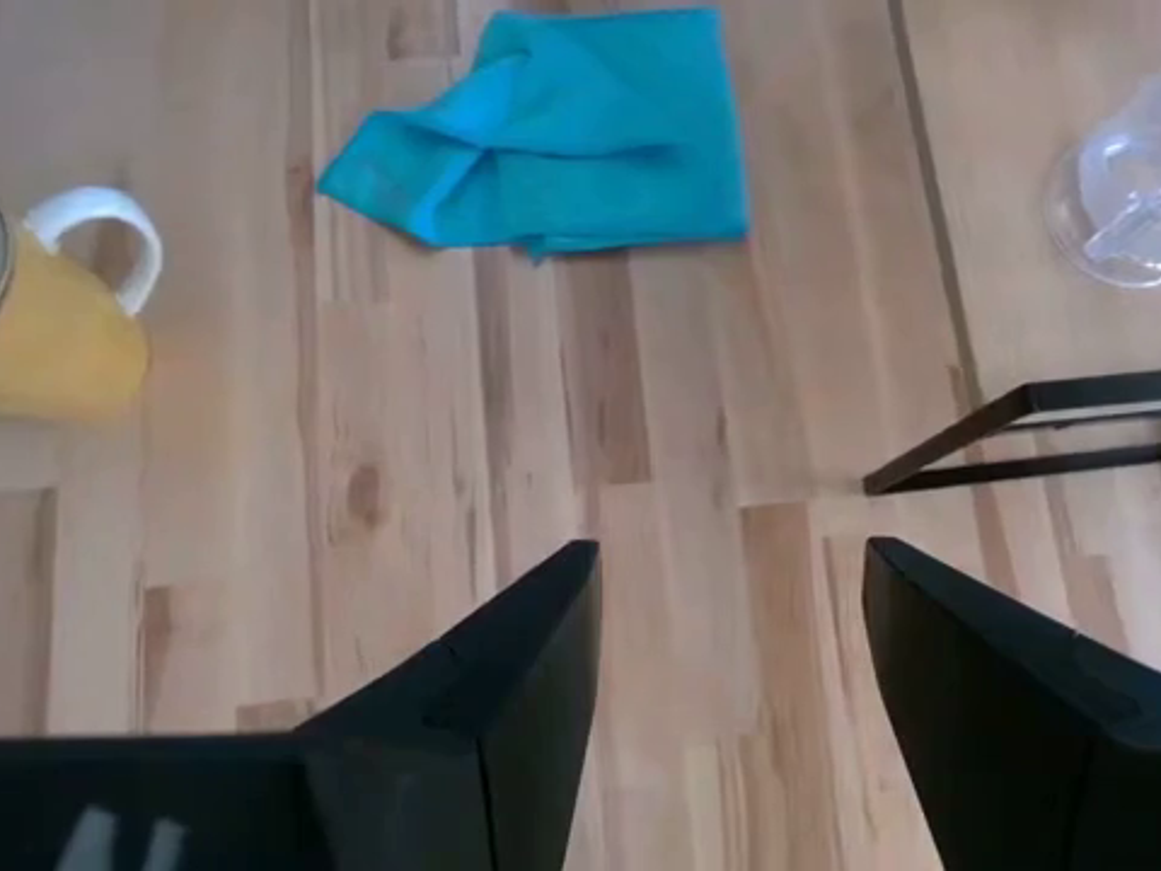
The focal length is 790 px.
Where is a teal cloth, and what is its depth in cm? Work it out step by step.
Pixel: (569, 156)
Edges: (353, 136), (735, 131)
Apparent span = √((735 − 353)² + (136 − 131)²) = 382 px
True span ≈ 22.1 cm
Depth = focal length × true span ÷ apparent span = 790 × 22.1 ÷ 382 = 45.7 cm
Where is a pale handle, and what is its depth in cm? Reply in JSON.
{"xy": [85, 204], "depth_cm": 33.6}
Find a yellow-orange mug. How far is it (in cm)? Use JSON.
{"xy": [10, 337], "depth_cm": 32.1}
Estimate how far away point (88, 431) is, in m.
0.41
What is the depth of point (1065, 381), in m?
0.27
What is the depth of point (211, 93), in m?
0.46
